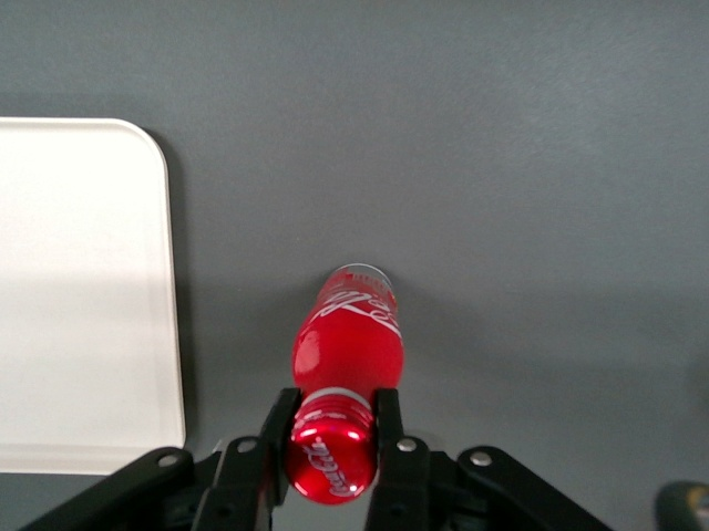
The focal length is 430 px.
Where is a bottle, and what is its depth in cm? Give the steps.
Location: (345, 349)
Edge pixels: (294, 382), (395, 386)
Apparent span = √((395 - 294)² + (386 - 382)²) = 101 px
Physical span ≈ 4.1 cm
Depth = focal length · physical span / apparent span = 430 · 4.1 / 101 = 17.5 cm
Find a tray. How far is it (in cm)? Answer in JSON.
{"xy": [83, 300], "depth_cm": 31.7}
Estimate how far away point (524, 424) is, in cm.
32.8
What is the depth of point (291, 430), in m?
0.132
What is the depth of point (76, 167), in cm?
30.1
